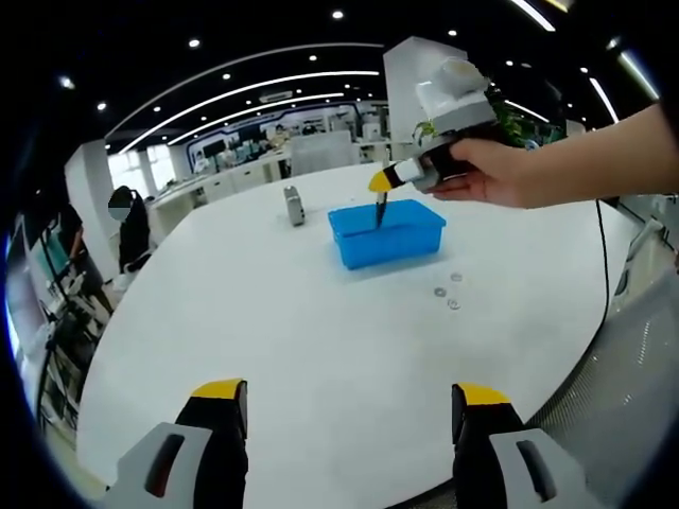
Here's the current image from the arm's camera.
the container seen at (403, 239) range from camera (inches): 13
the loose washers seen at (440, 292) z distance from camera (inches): 11
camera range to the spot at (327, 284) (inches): 12
